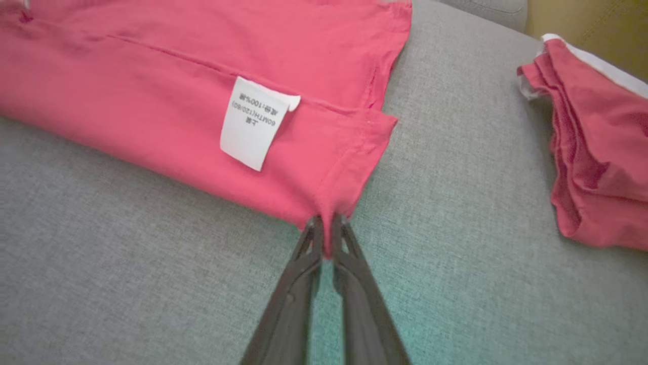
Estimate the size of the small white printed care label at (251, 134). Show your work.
True size: about 3.9 cm
Edge pixels: (242, 162), (267, 89)
Size in the image = sqrt((267 - 242)^2 + (162 - 89)^2) = 77 px
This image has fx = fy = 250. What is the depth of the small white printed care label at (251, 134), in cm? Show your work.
Depth = focal length * true size / size in the image = 250 * 3.9 / 77 = 12.7 cm
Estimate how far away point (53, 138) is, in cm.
13.8
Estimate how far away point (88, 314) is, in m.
0.111
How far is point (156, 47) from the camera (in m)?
0.162
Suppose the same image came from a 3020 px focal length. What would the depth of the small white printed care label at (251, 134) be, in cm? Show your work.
Depth = focal length * true size / size in the image = 3020 * 3.9 / 77 = 153.0 cm
